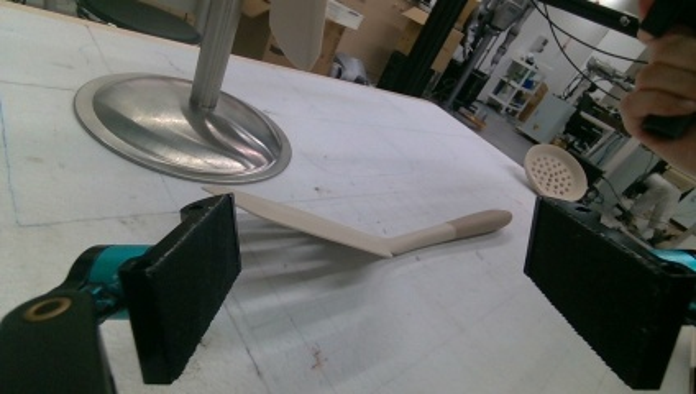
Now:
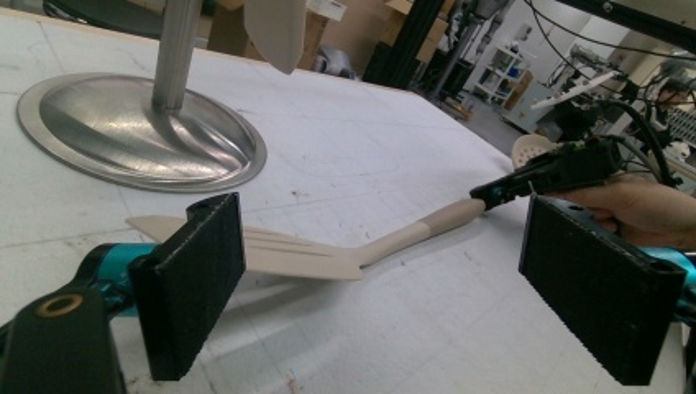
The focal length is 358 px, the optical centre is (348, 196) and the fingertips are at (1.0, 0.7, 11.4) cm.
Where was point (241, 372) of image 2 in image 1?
[272, 342]
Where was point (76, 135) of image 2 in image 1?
[124, 128]
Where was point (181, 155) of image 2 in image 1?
[215, 150]
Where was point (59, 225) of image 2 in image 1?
[114, 206]
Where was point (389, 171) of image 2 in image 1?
[406, 173]
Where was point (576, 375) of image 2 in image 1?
[582, 370]
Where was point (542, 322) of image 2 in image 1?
[550, 320]
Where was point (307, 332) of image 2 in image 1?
[331, 313]
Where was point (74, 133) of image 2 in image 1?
[123, 127]
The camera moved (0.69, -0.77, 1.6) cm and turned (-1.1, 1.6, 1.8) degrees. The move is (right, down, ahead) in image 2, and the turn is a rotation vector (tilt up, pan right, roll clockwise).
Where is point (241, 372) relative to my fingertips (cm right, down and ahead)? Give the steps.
In image 1: (272, 342)
Lens distortion: small
Without the rotation = (272, 342) rotated by (1.1, -1.6, -1.8) degrees = (267, 337)
Disparity in y = 337 − 372 = -35 px
Pixels from centre = 337 − 196 = 141 px
Depth = (focal length × move down − pixels from centre × move ahead) / disparity = (358 × (-0.77) − 141 × 1.6) / (-35) = (-275.66 − 225.6) / (-35) = -501.26 / (-35) = 14.3 cm
Right of the camera = (x − centre x) × depth / focal length = (241 − 348) × 14.3 / 358 = -4.3 cm
Down from the camera = (y − centre y) × depth / focal length = (372 − 196) × 14.3 / 358 = 7.0 cm
From the fingertips = (right, down, depth) − fingertips = (-4.3, 7.0, 14.3) − (1.0, 0.7, 11.4) = (-5.3, 6.3, 2.9) cm
Would the fingertips close on that exact spot? no
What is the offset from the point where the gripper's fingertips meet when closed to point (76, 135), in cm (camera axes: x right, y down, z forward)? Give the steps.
In image 1: (124, 128)
Lens distortion: small
Without the rotation = (124, 128) rotated by (1.1, -1.6, -1.8) degrees = (107, 127)
Disparity in x = 107 − 76 = 31 px
Pixels from centre = 107 − 348 = -241 px
Depth = (focal length × move right − pixels from centre × move ahead) / disparity = (358 × 0.69 − (-241) × 1.6) / 31 = (247.02 − (-385.6)) / 31 = 632.62 / 31 = 20.4 cm
Right of the camera ≈ -15.7 cm
Down from the camera ≈ -3.5 cm
From the fingertips = (right, down, depth) − fingertips = (-15.7, -3.5, 20.4) − (1.0, 0.7, 11.4) = (-16.7, -4.2, 9.0) cm
Would the fingertips close on that exact spot? no
